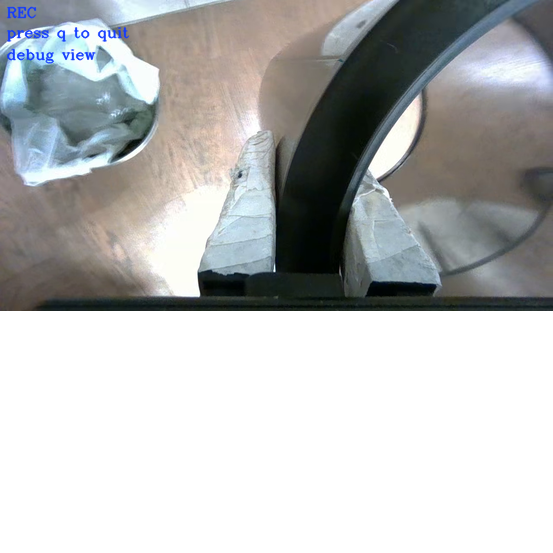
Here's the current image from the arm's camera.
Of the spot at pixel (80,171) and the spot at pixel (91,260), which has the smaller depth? The spot at pixel (80,171).
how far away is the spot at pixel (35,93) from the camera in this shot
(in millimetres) ~403 millimeters.
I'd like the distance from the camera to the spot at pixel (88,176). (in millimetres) ~656 millimeters.
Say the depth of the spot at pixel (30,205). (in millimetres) ~620 millimeters.
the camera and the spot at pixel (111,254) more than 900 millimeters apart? No.
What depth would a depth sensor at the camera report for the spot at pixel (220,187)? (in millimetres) ~818 millimeters.
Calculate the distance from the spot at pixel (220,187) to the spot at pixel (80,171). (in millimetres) ~447 millimeters.
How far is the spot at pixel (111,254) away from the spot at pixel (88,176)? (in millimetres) ~213 millimeters.
